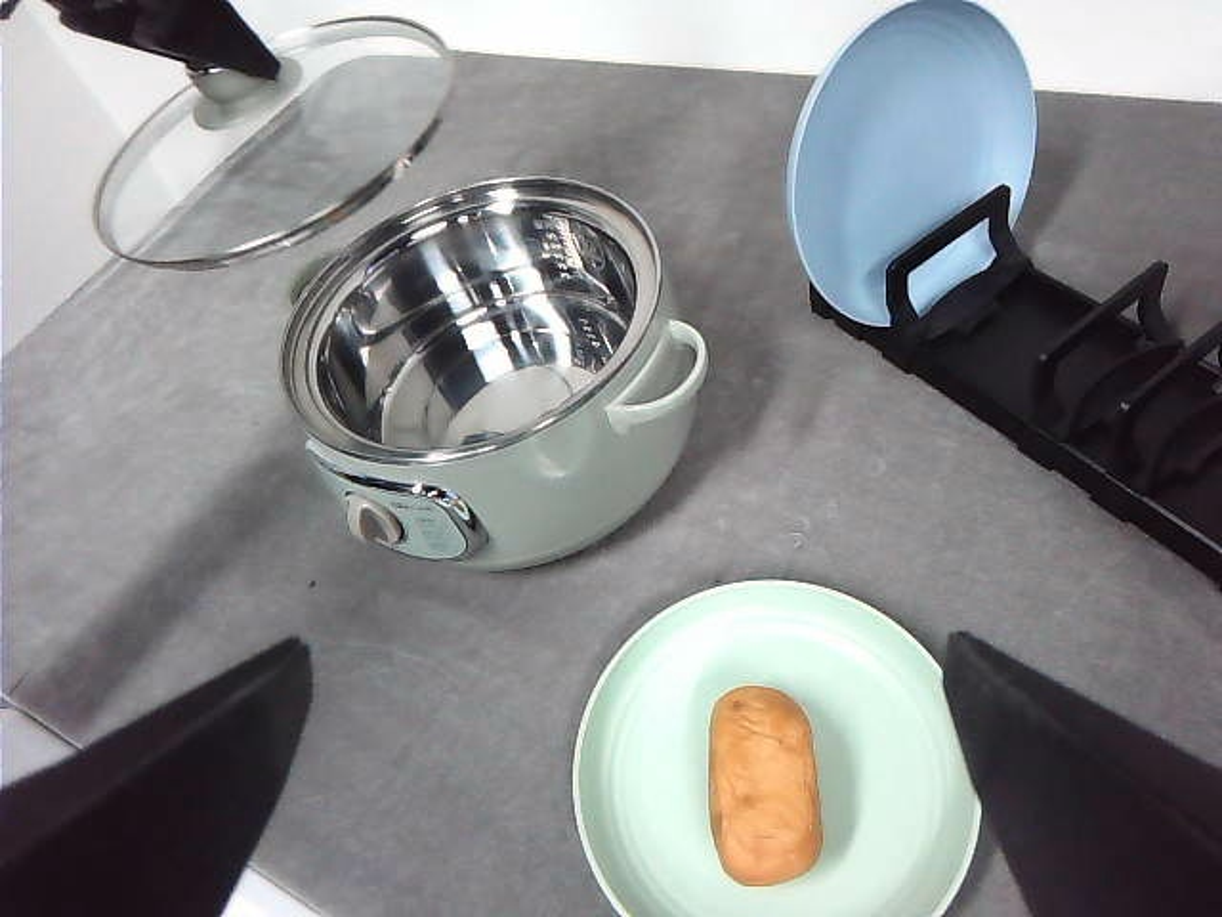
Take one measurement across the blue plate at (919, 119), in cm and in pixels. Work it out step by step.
Actual size ≈ 18.7 cm
Edges: (797, 242), (1020, 56)
Apparent size = √((1020 − 797)² + (242 − 56)²) = 290 px
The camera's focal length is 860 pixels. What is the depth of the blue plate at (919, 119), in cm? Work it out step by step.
Distance from the camera = focal length × actual size ÷ apparent size = 860 × 18.7 ÷ 290 = 55.5 cm
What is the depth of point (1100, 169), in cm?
66.3
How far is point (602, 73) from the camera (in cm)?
91.1
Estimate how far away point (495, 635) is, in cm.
53.6
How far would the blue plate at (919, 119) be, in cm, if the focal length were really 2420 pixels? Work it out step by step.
Distance from the camera = focal length × actual size ÷ apparent size = 2420 × 18.7 ÷ 290 = 156.0 cm
